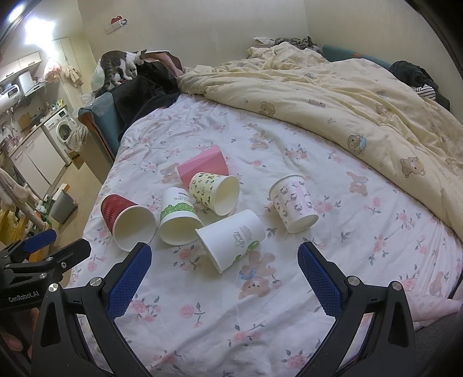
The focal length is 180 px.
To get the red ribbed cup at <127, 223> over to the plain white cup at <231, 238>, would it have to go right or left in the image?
right
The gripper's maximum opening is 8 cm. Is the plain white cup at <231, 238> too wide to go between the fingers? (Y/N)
N
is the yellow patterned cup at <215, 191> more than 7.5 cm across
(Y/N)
N
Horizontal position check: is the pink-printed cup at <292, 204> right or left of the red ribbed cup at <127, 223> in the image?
right
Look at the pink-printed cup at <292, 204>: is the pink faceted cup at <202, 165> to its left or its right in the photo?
left
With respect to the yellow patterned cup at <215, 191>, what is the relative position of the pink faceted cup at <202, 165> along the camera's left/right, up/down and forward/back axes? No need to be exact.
3 cm to the left, 5 cm up, 7 cm forward
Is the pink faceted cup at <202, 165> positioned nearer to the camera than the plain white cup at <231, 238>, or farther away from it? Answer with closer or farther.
farther
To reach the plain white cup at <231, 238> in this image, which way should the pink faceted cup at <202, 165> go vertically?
down
